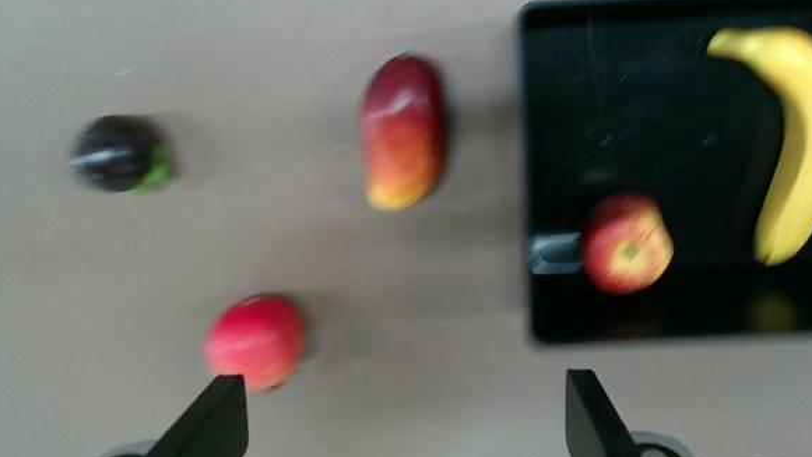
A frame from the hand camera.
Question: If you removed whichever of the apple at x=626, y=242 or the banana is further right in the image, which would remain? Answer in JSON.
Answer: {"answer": "the apple"}

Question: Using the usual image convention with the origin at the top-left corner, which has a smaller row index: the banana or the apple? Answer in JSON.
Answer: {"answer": "the banana"}

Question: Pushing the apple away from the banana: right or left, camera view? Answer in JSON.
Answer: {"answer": "left"}

